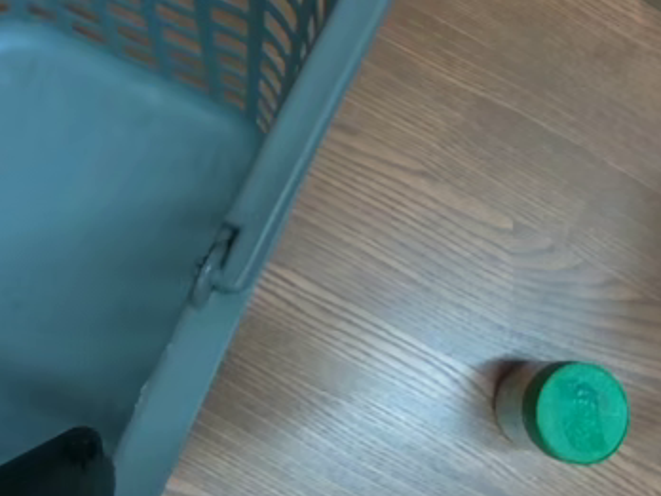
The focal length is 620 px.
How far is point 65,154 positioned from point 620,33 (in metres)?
0.47

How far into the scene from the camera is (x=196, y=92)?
472 mm

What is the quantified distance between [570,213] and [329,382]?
23.9 cm

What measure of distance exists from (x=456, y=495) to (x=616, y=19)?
433mm

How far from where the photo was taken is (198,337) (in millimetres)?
196

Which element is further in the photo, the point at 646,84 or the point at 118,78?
the point at 646,84

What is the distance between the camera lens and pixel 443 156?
0.49 m

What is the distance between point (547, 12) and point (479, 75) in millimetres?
93

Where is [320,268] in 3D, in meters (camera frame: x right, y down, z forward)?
(-0.006, 0.016, 0.472)

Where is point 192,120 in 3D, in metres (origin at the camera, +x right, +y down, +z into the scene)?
(-0.100, -0.095, 0.481)

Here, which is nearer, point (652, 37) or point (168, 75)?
point (168, 75)

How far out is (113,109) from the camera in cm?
48.0

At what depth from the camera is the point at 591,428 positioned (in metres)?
0.38

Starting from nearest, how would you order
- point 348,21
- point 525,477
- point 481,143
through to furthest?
1. point 348,21
2. point 525,477
3. point 481,143

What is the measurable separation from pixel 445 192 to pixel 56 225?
0.28 metres

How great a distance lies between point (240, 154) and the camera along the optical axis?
1.567ft

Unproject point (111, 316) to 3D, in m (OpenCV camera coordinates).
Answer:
(-0.149, 0.047, 0.455)

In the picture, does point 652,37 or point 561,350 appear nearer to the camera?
point 561,350

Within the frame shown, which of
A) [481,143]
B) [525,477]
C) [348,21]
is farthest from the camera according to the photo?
[481,143]

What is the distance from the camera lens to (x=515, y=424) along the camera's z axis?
422 mm

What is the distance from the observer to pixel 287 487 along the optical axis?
0.44m

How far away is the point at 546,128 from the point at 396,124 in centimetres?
13.0

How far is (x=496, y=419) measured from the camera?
17.99 inches
